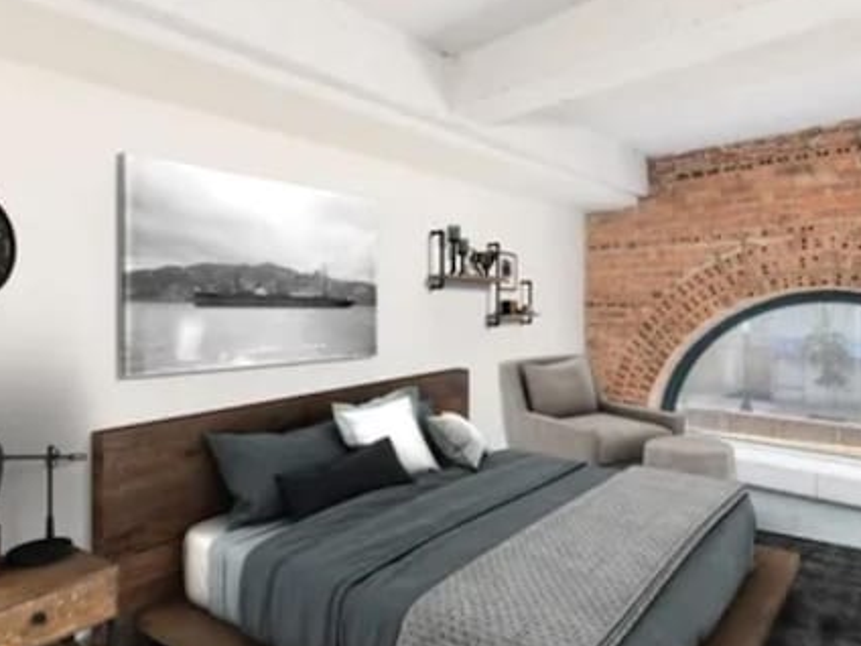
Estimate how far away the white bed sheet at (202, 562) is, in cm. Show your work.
Opposite edges: (219, 516), (202, 607)
Real size ≈ 36.7 cm
Size in the image = √((219 - 202)² + (607 - 516)²) = 93 px
Focal length ≈ 600 px
Depth = focal length · real size / size in the image = 600 · 36.7 / 93 = 236.8 cm
